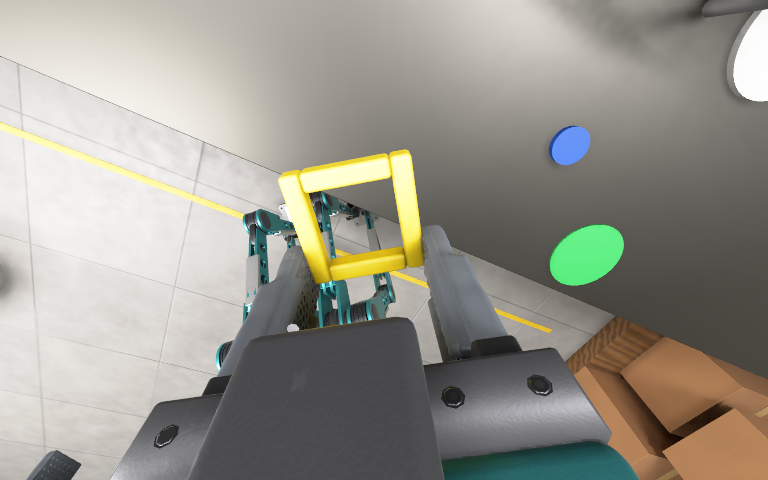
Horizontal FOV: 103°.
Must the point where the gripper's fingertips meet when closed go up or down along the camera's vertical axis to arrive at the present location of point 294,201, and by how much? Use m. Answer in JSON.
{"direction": "up", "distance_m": 0.026}

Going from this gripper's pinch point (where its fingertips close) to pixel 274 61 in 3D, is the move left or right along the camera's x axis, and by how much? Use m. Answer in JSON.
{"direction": "left", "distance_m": 0.112}

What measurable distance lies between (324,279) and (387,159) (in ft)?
0.22

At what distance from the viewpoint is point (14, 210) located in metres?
1.29

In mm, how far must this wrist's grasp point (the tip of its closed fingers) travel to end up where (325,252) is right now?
22

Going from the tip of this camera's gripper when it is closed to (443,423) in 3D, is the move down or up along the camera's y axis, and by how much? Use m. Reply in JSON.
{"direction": "down", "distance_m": 0.026}

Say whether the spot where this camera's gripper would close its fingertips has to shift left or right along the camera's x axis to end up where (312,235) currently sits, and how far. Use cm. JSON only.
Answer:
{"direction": "left", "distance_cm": 2.4}

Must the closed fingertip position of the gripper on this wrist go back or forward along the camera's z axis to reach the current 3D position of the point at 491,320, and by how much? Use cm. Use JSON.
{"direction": "back", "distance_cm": 6.6}

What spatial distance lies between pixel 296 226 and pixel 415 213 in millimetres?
53

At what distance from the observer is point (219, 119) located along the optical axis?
0.36m

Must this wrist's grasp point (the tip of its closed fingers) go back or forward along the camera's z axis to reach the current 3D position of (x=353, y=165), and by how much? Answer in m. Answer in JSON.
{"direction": "back", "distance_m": 0.033}

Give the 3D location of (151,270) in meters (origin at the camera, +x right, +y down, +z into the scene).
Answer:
(-1.113, 0.146, 1.469)

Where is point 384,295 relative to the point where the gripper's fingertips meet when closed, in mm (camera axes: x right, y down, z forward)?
(10, 167, 816)

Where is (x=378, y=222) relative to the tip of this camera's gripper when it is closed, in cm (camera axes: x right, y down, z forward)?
(-1.7, -8.9, 124.3)

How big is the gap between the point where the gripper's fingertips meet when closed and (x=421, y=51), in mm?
287

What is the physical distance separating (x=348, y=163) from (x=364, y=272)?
5.3 cm

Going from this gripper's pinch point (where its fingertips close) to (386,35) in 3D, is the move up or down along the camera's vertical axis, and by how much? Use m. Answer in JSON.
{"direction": "up", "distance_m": 0.229}

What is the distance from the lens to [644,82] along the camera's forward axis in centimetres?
36.6

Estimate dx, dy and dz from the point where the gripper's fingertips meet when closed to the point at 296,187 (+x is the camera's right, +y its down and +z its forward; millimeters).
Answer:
(-28, -31, -31)

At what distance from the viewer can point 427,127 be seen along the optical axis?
0.38 meters
